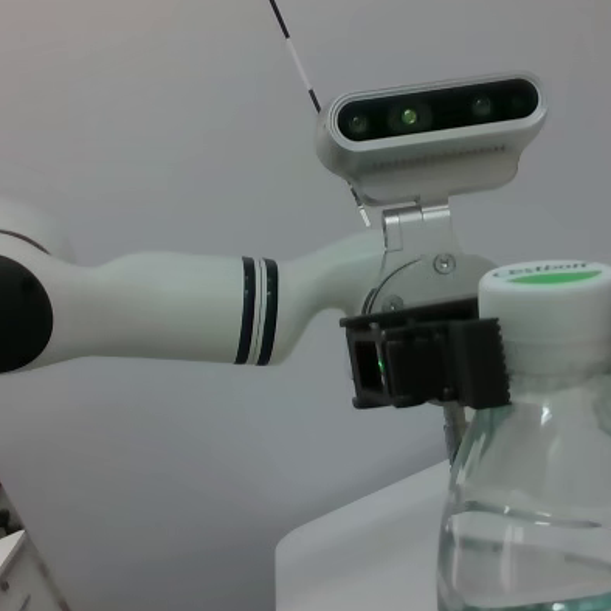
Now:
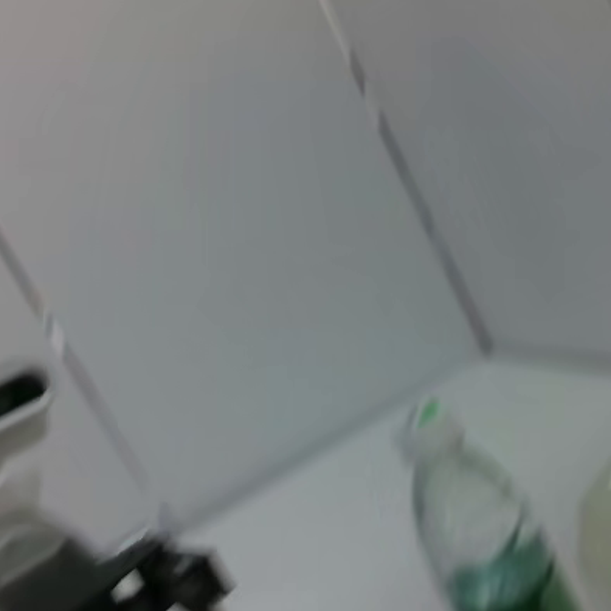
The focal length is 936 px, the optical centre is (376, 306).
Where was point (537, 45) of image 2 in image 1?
out of view
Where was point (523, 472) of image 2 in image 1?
out of view
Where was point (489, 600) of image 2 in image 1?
out of view
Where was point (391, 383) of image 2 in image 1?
out of view
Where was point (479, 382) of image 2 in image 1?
out of view
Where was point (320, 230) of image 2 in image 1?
out of view
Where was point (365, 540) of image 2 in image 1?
out of view
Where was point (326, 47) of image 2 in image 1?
out of view
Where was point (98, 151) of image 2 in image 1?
[424, 18]
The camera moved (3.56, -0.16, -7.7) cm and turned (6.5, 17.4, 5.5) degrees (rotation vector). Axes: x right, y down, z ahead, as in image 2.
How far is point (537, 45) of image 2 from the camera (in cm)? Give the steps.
Match in image 1: out of view, so can't triangulate
Depth by eye: about 72.6 cm
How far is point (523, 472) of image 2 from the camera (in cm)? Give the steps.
Match in image 1: out of view, so can't triangulate
Depth by eye: about 75.8 cm
